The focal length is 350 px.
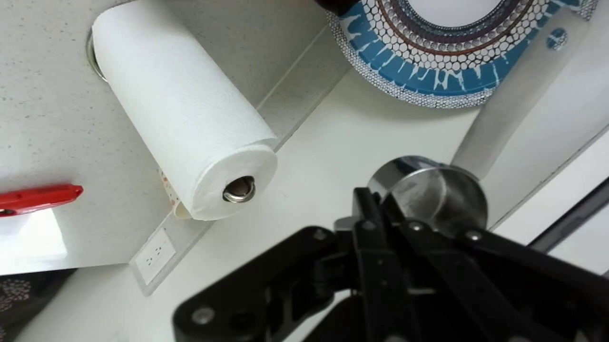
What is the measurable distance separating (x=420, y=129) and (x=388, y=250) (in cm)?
56.2

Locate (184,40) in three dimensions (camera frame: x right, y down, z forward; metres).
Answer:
(-0.155, -0.167, 0.441)

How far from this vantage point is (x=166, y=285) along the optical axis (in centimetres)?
83.1

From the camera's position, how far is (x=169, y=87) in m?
0.39

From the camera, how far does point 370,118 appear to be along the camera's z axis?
0.67 m

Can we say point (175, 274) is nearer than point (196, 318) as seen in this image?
No

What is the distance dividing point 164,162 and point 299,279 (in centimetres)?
31.5

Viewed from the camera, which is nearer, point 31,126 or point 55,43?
point 55,43

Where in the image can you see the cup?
(431, 190)

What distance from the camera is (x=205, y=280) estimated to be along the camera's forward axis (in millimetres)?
786

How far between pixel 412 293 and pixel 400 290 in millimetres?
10

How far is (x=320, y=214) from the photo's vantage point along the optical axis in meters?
0.69

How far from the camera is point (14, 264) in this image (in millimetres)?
657

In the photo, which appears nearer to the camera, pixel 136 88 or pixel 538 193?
pixel 538 193

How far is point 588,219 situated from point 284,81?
61.0cm

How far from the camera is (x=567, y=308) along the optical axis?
0.10 m

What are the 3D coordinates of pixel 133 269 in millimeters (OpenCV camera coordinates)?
(-432, 243, 873)

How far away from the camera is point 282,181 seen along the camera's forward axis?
2.419 feet
